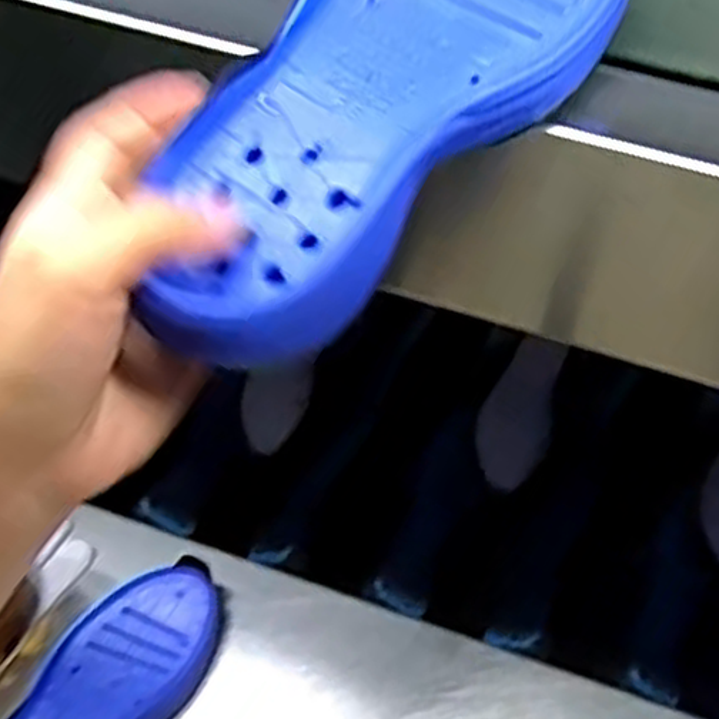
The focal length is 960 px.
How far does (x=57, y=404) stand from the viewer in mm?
267

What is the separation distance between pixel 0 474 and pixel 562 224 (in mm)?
627

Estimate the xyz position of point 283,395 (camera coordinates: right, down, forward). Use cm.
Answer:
(-5.9, 3.0, 79.4)

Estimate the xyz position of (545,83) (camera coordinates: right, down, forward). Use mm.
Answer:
(58, -84, 295)

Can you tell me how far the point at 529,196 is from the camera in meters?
0.82

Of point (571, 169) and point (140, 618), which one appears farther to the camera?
point (571, 169)

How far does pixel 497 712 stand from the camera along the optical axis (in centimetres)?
60.4

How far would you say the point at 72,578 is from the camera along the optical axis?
685mm

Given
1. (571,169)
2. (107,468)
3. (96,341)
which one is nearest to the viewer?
(96,341)

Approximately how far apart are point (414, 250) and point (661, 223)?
21.2 centimetres

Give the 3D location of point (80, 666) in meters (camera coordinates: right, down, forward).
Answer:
(-0.172, 0.194, 0.625)

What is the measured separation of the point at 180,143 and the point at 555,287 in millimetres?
573

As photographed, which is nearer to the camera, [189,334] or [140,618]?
[189,334]

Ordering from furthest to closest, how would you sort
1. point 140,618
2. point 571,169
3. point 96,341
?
point 571,169 > point 140,618 > point 96,341

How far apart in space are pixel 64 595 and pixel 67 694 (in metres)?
0.09

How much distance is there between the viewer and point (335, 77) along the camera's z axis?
309 mm

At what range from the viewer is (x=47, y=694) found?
609mm

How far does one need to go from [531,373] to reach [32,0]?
528 millimetres

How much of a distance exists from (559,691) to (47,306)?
1.541ft

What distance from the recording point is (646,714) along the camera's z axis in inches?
22.90

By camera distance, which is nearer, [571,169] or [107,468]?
[107,468]

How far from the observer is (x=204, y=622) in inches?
25.11

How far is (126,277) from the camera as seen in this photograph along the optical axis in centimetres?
26.2
